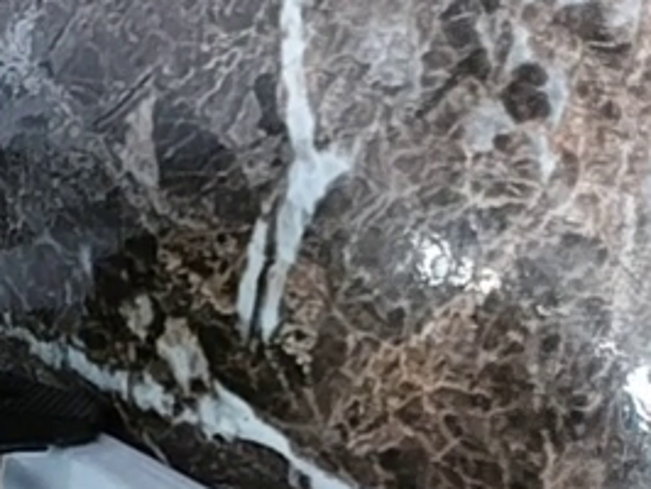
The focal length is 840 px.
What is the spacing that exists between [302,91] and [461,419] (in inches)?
1.75

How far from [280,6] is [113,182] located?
0.052 meters

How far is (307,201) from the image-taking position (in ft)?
0.349

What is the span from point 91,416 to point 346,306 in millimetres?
68

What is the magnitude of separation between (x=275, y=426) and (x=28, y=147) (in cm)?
8.8

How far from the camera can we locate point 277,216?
0.365 feet

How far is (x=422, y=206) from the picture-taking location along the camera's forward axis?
0.093 metres

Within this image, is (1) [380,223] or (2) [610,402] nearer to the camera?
(2) [610,402]

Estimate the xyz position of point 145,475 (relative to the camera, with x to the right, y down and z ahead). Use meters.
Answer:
(-0.029, 0.038, 0.130)

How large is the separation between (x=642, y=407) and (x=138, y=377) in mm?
92

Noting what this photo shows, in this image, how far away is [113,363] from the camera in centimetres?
14.9

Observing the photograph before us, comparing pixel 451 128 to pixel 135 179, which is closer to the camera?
pixel 451 128

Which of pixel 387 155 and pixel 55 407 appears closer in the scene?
pixel 387 155

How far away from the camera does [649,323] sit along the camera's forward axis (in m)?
0.074

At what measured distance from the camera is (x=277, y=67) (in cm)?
10.8

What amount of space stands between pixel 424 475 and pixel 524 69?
47mm

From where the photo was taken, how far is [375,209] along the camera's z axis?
0.322 feet

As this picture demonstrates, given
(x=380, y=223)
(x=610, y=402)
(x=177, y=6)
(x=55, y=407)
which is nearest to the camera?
(x=610, y=402)

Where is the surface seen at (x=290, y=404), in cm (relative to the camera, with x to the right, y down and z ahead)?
(-0.5, 2.2, 11.3)

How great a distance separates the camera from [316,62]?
0.337 feet

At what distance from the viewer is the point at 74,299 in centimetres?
15.8

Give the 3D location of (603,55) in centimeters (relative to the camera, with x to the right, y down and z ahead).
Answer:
(2.6, -1.8, 7.5)

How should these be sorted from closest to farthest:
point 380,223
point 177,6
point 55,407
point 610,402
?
point 610,402, point 380,223, point 177,6, point 55,407
